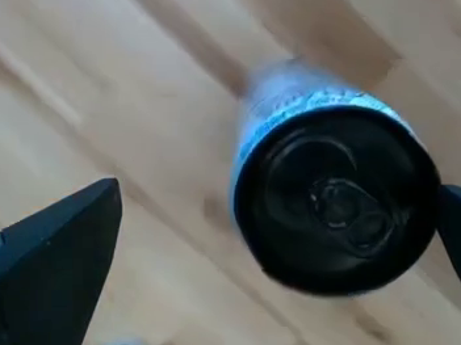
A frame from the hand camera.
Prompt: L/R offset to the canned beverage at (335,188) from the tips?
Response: 0.4 in to the right.

